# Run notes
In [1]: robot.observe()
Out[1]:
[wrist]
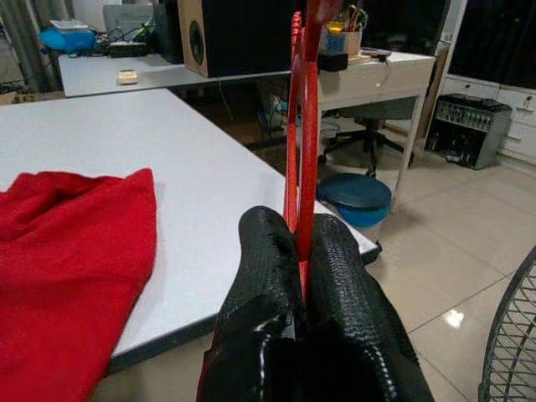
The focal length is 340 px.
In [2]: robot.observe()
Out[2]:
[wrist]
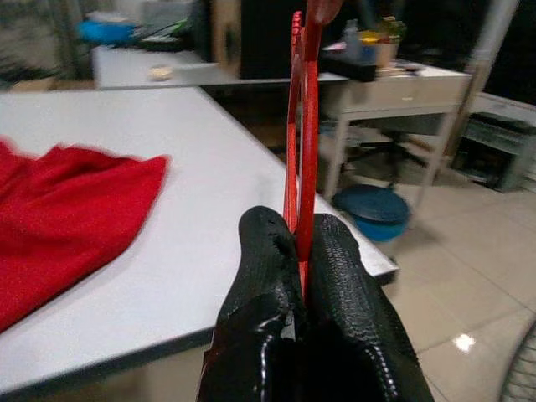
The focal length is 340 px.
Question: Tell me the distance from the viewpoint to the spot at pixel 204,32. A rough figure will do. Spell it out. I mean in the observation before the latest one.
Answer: eight hundred ninety-one millimetres

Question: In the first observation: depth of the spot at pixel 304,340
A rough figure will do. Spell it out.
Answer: sixty-one millimetres

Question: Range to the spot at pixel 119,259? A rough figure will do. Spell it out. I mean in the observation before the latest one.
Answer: two hundred eighty millimetres

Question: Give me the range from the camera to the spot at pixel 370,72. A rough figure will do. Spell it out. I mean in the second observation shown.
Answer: nine hundred seventy-three millimetres

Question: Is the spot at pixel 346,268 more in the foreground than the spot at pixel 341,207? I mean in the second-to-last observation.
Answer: yes

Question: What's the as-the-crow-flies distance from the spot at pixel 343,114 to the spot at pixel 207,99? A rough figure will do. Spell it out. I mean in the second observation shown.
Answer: four hundred ninety-five millimetres

